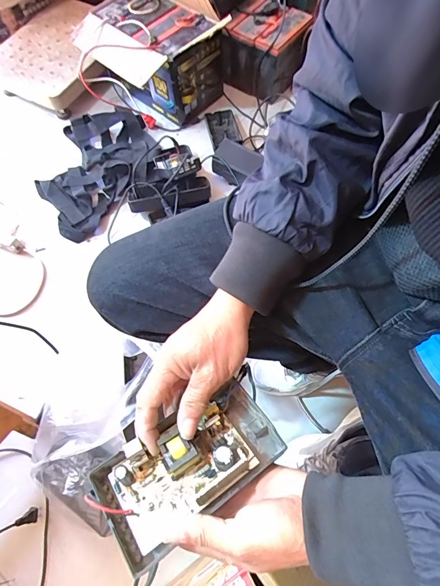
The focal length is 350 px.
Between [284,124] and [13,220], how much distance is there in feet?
2.64

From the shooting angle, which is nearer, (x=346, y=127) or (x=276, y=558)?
(x=276, y=558)

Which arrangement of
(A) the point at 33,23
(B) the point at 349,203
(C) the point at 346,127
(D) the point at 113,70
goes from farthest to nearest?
1. (A) the point at 33,23
2. (D) the point at 113,70
3. (B) the point at 349,203
4. (C) the point at 346,127

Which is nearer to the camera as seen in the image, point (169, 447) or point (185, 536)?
point (185, 536)

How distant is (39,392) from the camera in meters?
0.77

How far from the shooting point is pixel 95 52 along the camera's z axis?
0.89 metres

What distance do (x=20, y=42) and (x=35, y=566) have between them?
1286mm

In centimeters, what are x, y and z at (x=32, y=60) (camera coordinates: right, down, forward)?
(-53.6, -66.5, 100.2)

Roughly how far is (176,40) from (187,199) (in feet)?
1.42

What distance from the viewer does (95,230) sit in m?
0.90

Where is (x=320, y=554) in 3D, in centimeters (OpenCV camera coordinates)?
(7.4, 19.2, 25.8)

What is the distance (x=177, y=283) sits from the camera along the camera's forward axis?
0.41 metres

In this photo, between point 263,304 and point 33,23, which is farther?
point 33,23

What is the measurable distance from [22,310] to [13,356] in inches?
4.32

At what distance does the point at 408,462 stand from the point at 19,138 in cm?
129.8

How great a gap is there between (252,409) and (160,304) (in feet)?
0.51

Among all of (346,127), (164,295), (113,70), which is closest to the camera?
(346,127)

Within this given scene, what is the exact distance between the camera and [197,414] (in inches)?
12.96

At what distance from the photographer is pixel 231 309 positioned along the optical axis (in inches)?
13.23

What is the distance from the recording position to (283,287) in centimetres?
36.7

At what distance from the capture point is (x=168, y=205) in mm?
875

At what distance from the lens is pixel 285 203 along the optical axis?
323mm

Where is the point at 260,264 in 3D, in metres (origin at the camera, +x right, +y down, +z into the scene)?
(0.038, -0.027, 0.336)
